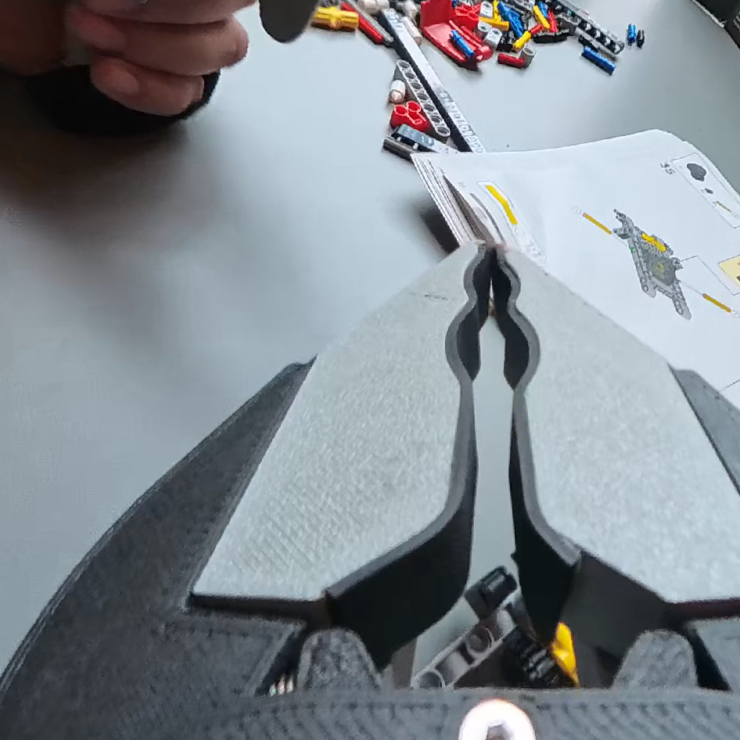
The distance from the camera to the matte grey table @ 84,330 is 20.7 cm.
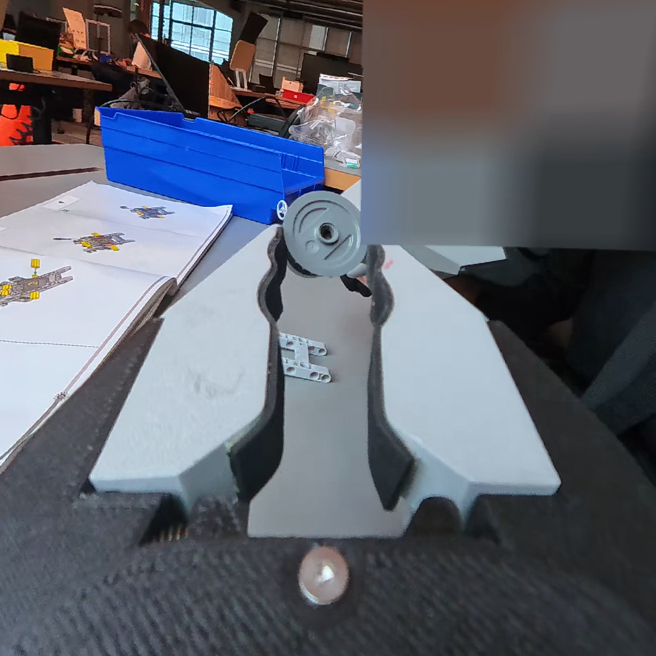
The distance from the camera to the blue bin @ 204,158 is 55.8 cm.
